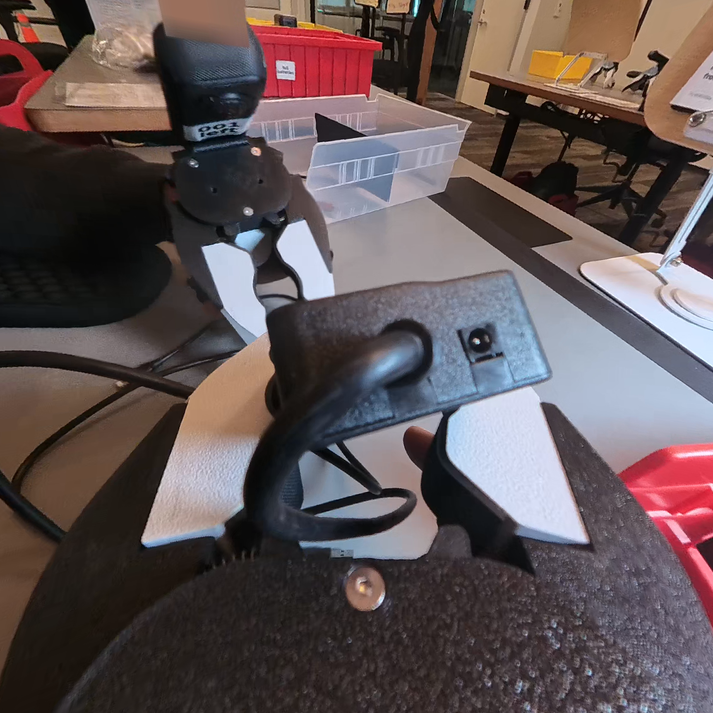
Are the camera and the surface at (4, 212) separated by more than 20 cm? Yep.
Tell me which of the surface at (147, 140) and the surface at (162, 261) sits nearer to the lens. The surface at (162, 261).
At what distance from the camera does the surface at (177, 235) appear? ~20.9 cm.
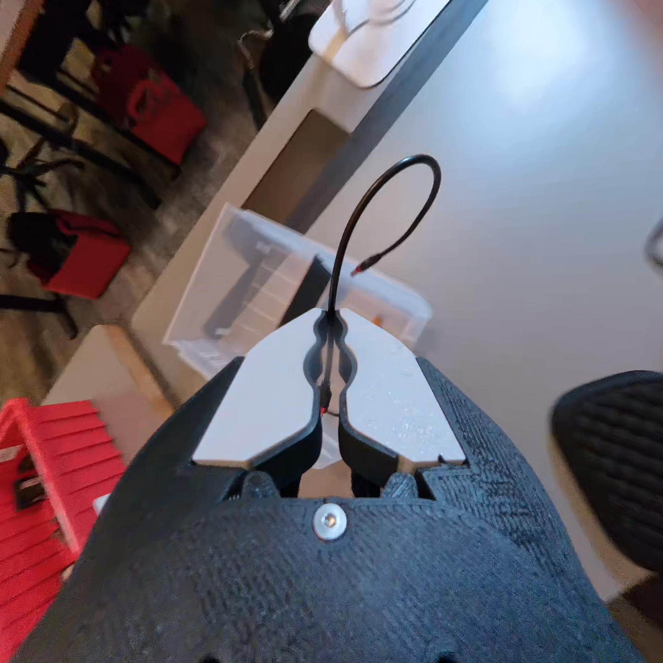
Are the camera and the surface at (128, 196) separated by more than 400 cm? Nope.
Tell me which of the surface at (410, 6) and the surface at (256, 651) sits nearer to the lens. The surface at (256, 651).
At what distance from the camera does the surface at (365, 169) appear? ~40.6 cm.
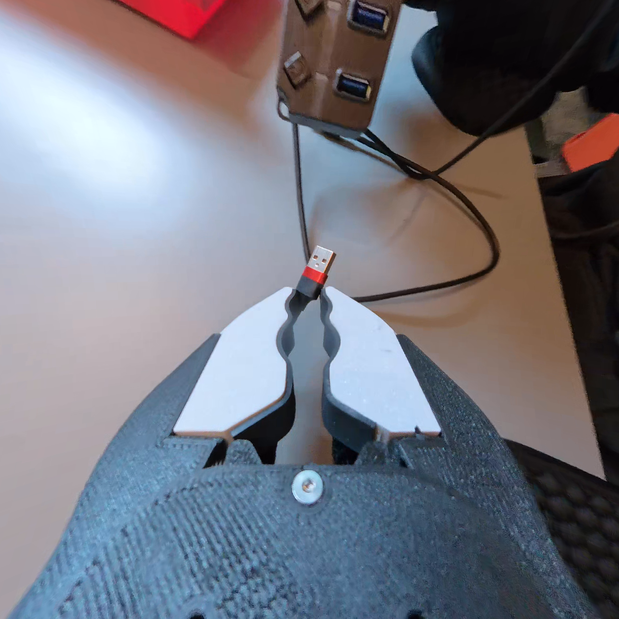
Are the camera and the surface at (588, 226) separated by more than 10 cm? Yep.
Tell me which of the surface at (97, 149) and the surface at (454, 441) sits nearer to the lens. The surface at (454, 441).
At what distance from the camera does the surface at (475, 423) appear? ~6.6 cm.
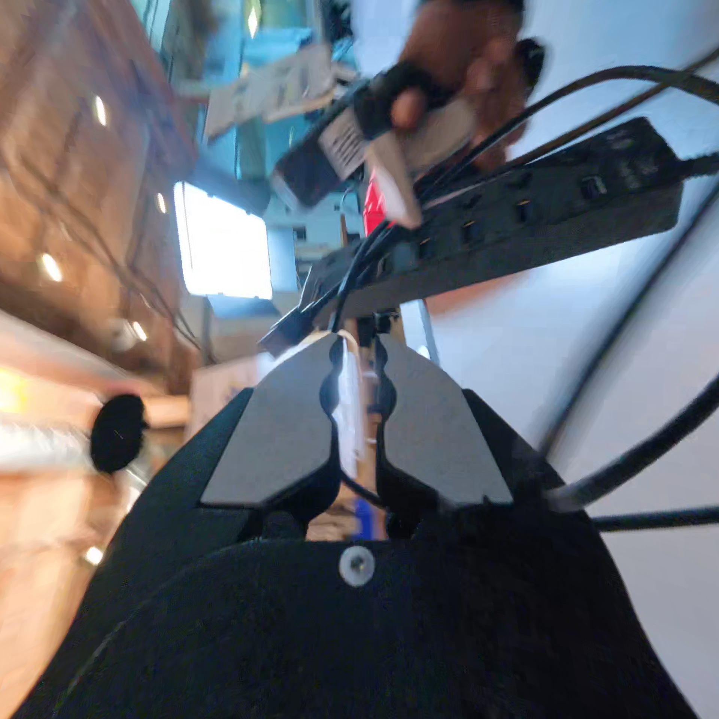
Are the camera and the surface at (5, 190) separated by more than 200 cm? Yep.
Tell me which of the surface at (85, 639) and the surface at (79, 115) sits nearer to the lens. The surface at (85, 639).
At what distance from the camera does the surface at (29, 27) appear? ~277.6 cm.
